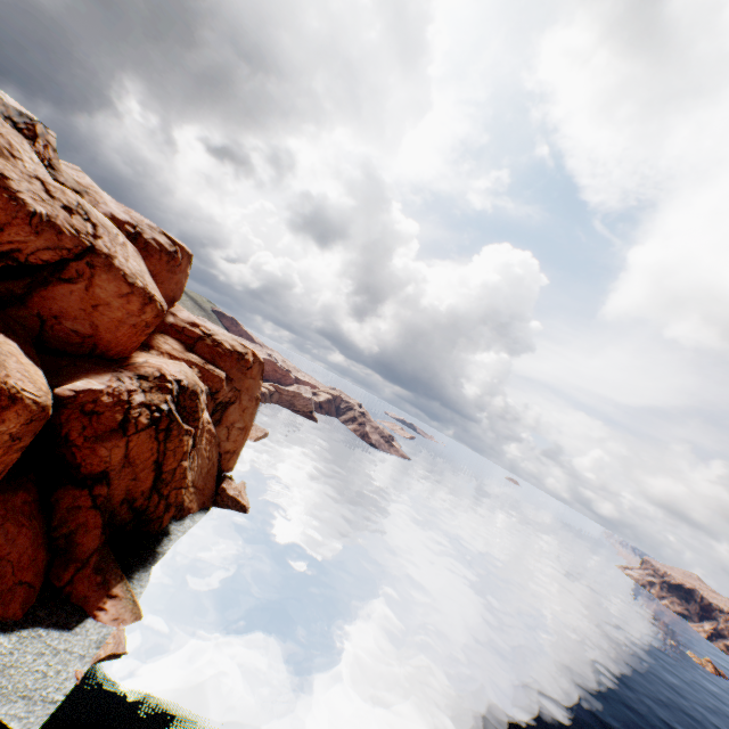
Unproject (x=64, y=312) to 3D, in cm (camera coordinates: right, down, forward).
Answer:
(-2617, -452, 3178)

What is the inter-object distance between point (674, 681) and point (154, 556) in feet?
340

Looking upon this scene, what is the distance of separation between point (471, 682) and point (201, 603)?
3185cm

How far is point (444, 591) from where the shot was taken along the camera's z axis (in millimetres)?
59562

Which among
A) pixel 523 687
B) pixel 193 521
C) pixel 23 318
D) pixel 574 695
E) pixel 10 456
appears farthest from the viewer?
pixel 574 695

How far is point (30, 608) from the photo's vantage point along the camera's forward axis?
76.5 ft

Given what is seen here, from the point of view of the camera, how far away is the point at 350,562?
174 ft

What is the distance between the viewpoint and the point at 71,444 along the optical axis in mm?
27875

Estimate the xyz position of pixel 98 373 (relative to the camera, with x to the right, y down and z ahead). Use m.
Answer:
(-22.94, 0.74, 31.44)

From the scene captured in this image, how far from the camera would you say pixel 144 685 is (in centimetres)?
2422

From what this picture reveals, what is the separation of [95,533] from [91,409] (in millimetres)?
9606

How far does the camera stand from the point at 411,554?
219 ft

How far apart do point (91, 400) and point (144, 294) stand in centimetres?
1215

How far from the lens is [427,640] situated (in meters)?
44.8

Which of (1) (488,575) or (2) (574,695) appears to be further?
(1) (488,575)

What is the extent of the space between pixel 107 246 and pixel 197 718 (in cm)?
3758

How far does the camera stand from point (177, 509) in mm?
40656

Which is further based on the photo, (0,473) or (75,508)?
(75,508)

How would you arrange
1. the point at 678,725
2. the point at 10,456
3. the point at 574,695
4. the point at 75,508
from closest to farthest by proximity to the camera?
1. the point at 10,456
2. the point at 75,508
3. the point at 574,695
4. the point at 678,725

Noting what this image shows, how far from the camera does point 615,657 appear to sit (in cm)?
7044

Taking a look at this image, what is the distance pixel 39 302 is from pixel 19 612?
75.0ft

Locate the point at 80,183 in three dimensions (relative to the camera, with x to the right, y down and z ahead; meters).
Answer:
(-28.29, -17.97, 36.28)

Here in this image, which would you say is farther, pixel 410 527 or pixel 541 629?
pixel 410 527
